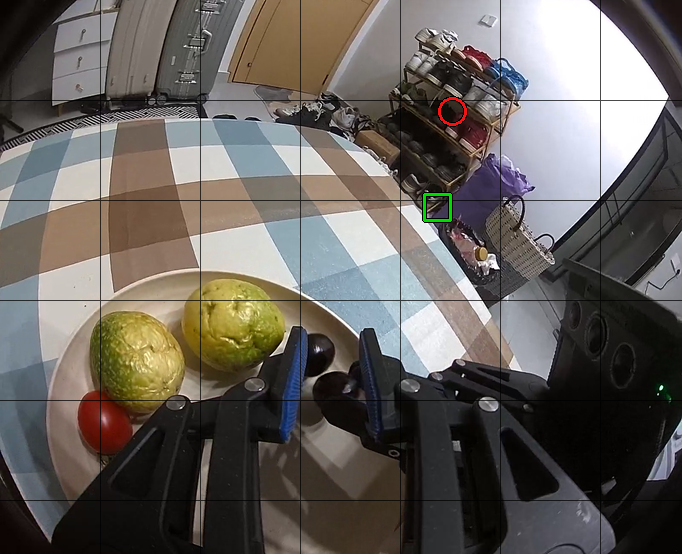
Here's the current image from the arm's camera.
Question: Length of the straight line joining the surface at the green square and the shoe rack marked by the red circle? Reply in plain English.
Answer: It comes to 59cm.

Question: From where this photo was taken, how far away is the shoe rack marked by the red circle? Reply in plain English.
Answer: 121cm from the camera.

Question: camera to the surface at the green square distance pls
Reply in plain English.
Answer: Roughly 143cm.

